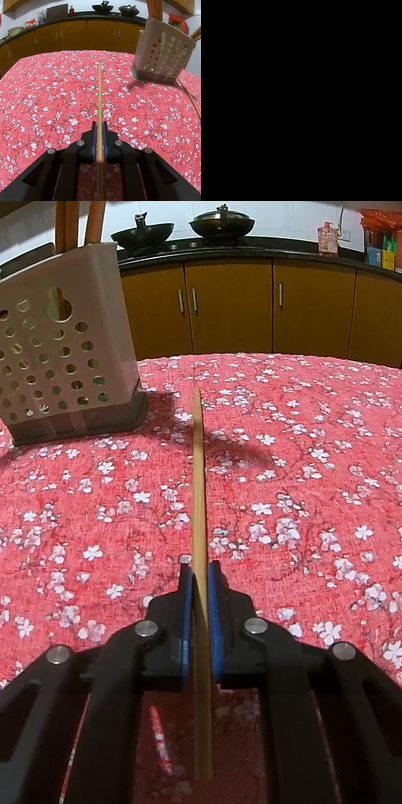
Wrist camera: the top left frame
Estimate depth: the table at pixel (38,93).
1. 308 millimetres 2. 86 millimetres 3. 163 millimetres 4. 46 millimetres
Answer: 3.
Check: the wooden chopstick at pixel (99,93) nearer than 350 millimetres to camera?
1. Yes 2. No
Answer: 1.
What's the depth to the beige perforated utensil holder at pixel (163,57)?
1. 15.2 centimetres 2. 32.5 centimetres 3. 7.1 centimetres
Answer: 1.
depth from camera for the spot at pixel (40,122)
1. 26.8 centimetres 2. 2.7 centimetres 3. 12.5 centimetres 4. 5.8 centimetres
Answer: 3.
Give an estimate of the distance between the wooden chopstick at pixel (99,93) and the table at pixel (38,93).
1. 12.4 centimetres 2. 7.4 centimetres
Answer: 1.
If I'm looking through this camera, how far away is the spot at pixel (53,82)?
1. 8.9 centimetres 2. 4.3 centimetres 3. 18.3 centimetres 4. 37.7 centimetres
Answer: 3.
